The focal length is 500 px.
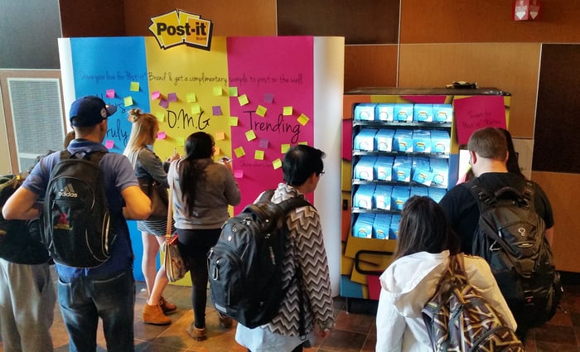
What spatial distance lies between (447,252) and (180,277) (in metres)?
2.01

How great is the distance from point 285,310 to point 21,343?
1.71 m

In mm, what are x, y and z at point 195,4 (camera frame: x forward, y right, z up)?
(4547, -870, 1572)

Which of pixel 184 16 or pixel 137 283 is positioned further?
pixel 137 283

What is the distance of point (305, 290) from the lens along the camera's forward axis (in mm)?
2041

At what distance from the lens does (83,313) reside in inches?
89.0

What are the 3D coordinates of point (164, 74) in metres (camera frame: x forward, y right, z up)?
(3.81, -0.96, 0.78)

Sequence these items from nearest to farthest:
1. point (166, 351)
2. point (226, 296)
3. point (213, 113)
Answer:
point (226, 296) < point (166, 351) < point (213, 113)

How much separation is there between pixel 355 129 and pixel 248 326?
1.91 meters

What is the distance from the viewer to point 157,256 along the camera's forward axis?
13.4ft

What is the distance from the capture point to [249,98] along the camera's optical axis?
369 cm

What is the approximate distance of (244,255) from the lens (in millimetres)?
1892

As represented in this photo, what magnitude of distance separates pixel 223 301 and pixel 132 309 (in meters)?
0.64

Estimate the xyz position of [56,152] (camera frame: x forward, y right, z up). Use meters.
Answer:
(2.22, -1.05, 0.10)

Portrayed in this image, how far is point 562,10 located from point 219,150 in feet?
9.06

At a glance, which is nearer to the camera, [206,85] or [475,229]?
[475,229]

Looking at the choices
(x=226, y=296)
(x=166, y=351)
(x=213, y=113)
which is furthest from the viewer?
(x=213, y=113)

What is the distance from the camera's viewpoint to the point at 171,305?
3.72 metres

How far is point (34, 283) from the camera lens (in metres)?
2.62

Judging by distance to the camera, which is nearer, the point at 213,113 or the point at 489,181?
the point at 489,181

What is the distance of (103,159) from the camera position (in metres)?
2.14

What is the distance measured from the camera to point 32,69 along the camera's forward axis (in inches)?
176

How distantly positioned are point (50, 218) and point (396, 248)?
141 cm
